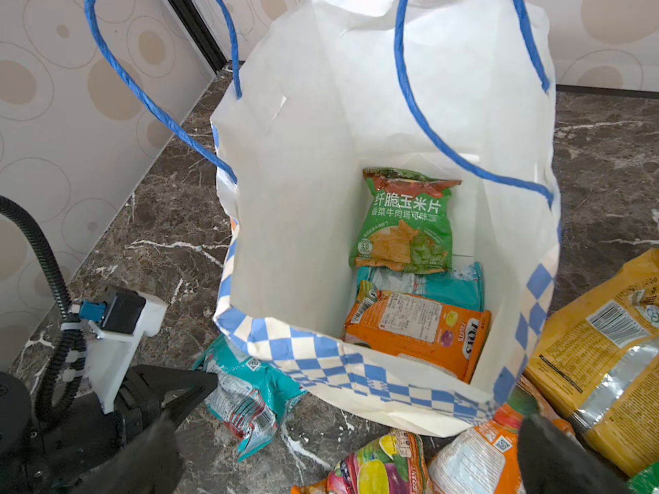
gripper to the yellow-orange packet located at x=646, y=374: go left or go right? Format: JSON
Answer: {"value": "right"}
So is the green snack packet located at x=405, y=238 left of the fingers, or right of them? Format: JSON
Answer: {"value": "right"}
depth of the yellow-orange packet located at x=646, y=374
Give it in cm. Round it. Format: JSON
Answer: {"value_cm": 32}
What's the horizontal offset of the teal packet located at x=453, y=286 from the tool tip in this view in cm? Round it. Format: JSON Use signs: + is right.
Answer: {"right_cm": 12}
